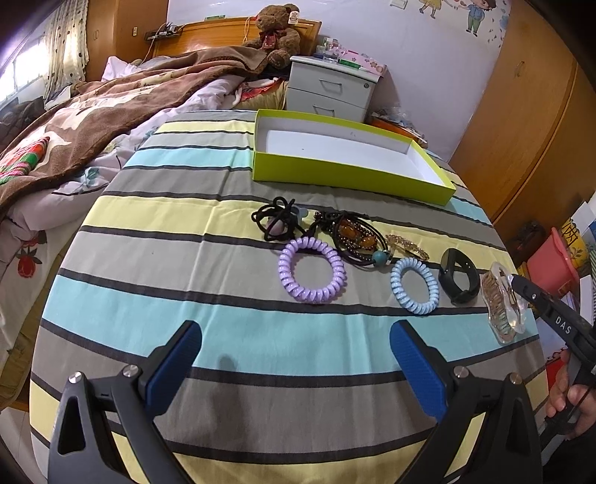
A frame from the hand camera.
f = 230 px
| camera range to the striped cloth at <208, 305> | 5.8 inches |
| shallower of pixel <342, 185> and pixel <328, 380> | Pixel <328, 380> |
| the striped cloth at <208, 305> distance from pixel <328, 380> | 3.7 inches |
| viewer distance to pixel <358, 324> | 6.2 inches |
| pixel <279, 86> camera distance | 34.6 inches |
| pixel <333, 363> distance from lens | 5.4 inches |
